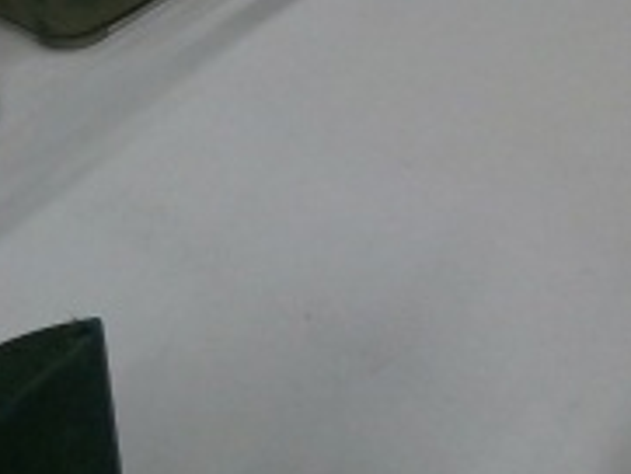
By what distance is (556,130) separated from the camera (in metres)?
0.195

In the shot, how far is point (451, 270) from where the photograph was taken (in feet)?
0.533

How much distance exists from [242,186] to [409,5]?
0.092 m

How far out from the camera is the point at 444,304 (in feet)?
0.512

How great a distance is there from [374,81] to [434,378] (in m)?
0.095

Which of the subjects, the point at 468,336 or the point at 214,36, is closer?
the point at 468,336

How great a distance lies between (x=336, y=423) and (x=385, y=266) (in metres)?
0.040

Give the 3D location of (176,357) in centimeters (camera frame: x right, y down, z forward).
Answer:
(-2.6, 2.3, 14.9)

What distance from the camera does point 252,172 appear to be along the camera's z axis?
0.183 m

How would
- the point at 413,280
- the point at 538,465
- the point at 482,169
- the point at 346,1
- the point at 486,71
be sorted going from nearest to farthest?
the point at 538,465 → the point at 413,280 → the point at 482,169 → the point at 486,71 → the point at 346,1

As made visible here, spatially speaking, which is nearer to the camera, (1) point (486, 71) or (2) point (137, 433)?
(2) point (137, 433)

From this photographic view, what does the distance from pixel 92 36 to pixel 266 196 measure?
75 millimetres

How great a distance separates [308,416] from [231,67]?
108 millimetres

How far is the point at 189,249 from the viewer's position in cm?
16.7

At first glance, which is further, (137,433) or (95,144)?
(95,144)

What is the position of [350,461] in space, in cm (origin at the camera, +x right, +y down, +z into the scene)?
(0.6, 4.0, 13.3)

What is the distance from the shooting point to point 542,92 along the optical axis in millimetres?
206

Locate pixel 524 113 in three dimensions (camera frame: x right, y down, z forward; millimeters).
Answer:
(56, -33, 200)

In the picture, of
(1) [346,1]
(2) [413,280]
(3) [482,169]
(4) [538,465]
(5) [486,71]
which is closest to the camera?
(4) [538,465]

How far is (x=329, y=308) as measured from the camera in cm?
15.6

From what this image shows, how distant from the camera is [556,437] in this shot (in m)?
0.135

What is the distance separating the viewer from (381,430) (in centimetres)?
13.7

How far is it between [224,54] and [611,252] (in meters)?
0.116
